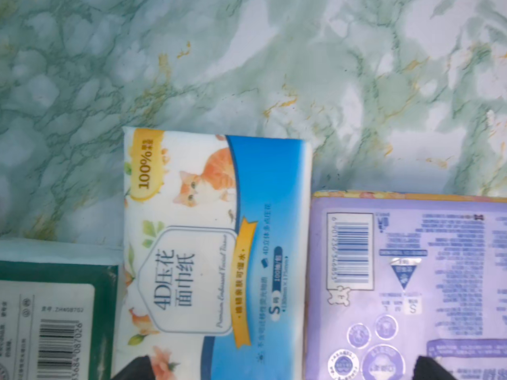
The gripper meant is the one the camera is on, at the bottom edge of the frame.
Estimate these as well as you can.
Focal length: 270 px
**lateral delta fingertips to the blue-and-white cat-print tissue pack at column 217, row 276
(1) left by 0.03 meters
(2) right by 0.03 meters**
1

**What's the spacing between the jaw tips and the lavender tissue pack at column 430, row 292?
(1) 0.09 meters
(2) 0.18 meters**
1

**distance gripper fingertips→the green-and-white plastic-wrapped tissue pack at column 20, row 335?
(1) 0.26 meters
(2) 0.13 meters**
2

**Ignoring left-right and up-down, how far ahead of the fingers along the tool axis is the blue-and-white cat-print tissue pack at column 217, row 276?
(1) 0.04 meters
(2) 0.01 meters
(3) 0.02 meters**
1

